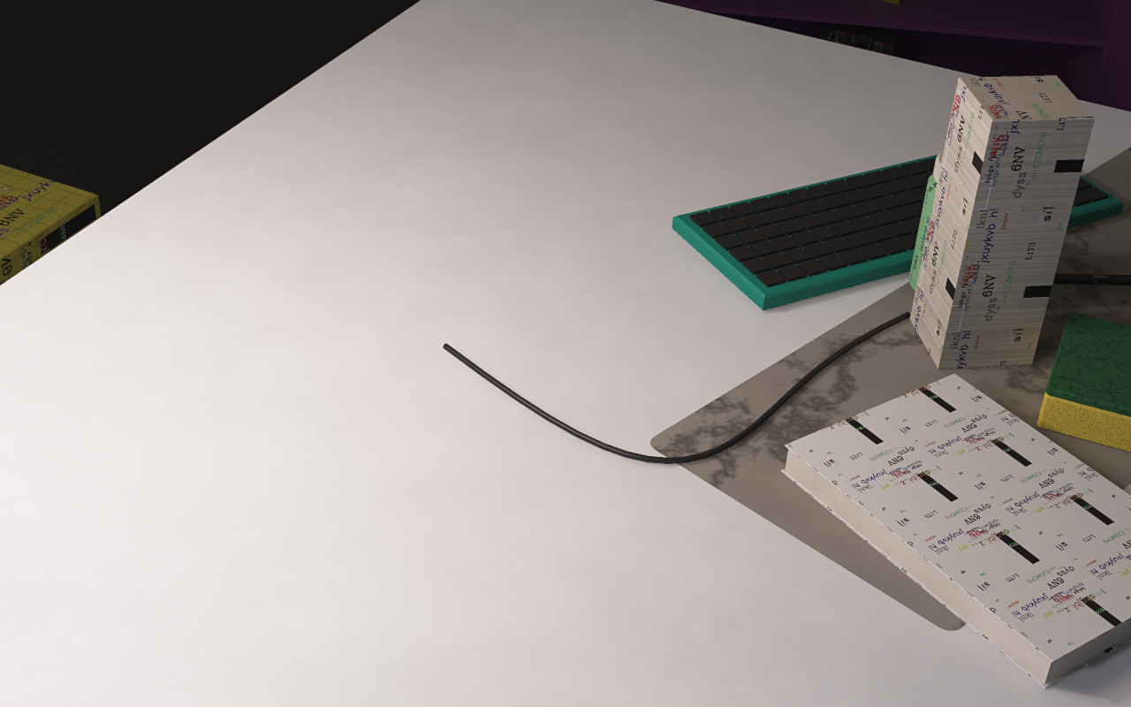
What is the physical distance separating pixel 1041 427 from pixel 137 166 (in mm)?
2433

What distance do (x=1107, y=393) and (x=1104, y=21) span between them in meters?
1.637

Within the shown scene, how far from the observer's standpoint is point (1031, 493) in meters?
1.046

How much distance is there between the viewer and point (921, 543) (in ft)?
3.287

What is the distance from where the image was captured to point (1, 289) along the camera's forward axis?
1216 millimetres

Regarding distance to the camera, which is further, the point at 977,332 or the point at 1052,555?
the point at 977,332

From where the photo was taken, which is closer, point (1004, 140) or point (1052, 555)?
point (1052, 555)

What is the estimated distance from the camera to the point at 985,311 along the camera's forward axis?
1167 millimetres

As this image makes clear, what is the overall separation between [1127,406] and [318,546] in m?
0.536

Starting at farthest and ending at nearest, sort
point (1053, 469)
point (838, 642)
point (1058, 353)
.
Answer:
point (1058, 353) > point (1053, 469) > point (838, 642)

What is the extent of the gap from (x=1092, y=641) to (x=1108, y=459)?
0.202 m

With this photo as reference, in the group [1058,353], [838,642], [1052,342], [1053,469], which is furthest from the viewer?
[1052,342]

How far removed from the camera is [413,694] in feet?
2.990

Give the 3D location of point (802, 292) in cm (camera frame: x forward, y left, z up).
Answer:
(125.1, -17.7, 4.6)

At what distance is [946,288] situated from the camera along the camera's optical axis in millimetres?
1168

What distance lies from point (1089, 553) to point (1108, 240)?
430mm

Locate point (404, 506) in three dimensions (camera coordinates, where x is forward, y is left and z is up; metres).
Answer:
(1.040, 0.100, -0.095)

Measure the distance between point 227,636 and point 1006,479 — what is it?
1.607 ft

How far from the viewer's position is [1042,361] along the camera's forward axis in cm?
120.6

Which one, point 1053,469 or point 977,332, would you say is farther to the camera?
point 977,332

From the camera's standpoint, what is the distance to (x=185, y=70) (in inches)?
141.57

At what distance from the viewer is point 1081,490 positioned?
105.2 centimetres

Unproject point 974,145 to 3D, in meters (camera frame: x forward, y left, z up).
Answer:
(1.109, -0.271, 0.138)
